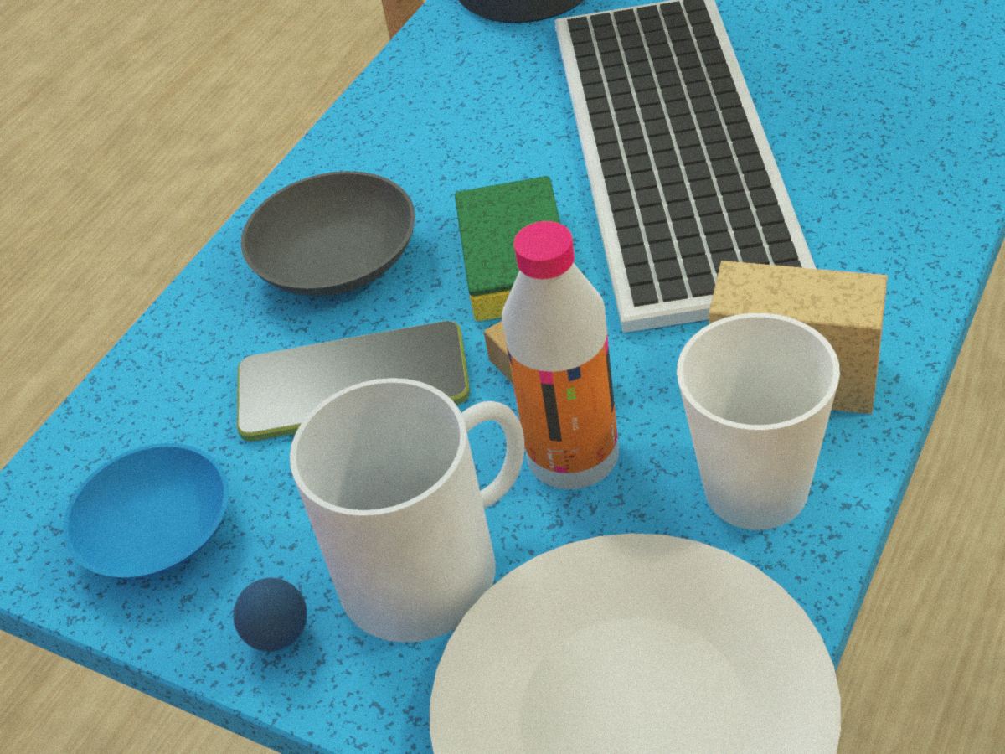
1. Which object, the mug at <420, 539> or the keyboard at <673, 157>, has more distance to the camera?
keyboard
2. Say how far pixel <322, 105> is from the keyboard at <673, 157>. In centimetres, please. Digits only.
162.8
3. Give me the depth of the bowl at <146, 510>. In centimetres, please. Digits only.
83.6
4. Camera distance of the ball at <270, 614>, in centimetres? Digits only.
73.3
